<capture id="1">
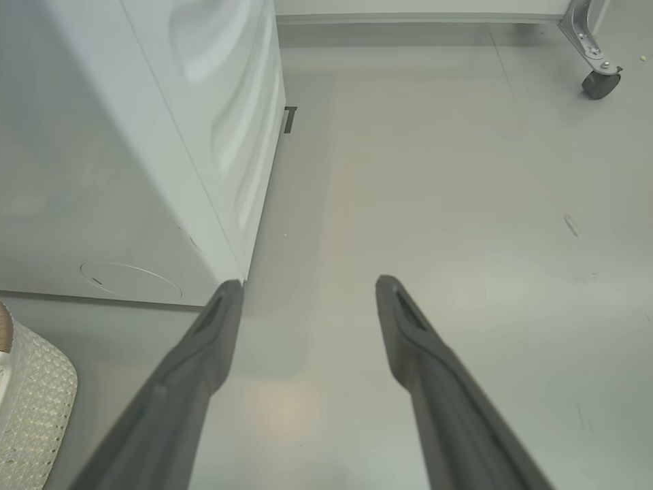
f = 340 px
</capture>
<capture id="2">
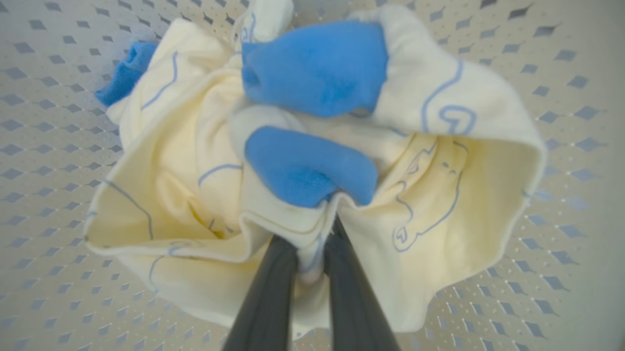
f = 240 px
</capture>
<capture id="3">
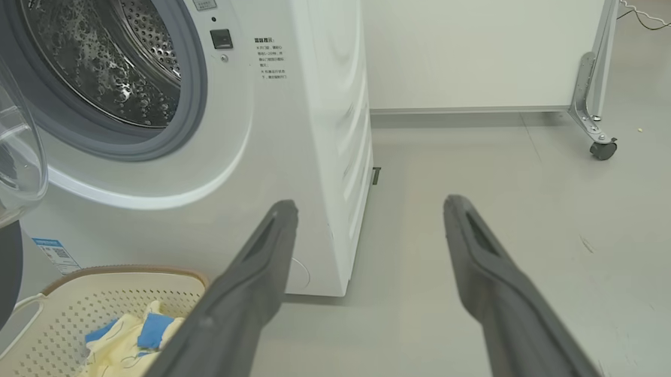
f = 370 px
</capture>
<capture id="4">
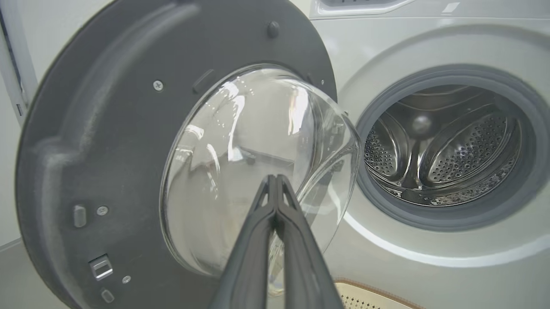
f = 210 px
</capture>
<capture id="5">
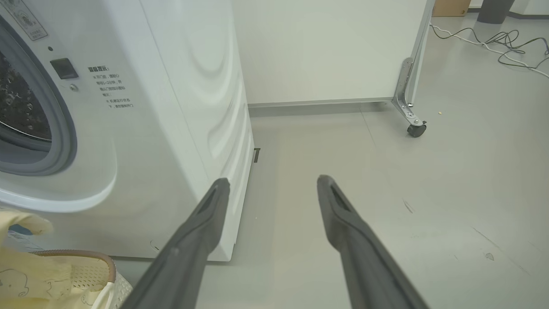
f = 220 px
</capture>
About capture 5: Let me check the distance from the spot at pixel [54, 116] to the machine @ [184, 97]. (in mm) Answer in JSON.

{"result_mm": 164}

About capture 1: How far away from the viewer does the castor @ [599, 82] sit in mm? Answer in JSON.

{"result_mm": 627}

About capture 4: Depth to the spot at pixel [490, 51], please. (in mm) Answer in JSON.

{"result_mm": 299}

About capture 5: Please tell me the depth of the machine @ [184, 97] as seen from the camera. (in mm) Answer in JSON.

{"result_mm": 304}

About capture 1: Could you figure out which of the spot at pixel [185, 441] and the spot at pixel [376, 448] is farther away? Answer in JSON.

{"result": "spot at pixel [376, 448]"}

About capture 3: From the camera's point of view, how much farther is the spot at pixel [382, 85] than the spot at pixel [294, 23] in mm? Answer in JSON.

{"result_mm": 673}

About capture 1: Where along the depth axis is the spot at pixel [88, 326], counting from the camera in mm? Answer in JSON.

{"result_mm": 427}

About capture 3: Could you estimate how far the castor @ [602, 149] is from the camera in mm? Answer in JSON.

{"result_mm": 881}

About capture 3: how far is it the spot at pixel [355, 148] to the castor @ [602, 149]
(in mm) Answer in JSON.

{"result_mm": 661}

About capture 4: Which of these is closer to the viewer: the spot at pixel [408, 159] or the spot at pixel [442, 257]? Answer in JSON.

{"result": "spot at pixel [442, 257]"}

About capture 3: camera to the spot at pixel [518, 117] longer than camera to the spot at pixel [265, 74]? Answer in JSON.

{"result": true}

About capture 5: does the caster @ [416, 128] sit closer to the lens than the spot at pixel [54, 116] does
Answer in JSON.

{"result": false}

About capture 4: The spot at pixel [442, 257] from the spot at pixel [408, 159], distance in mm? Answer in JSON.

{"result_mm": 347}

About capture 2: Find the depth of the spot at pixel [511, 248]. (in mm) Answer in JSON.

{"result_mm": 208}

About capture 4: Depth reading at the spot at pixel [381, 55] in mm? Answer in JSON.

{"result_mm": 372}

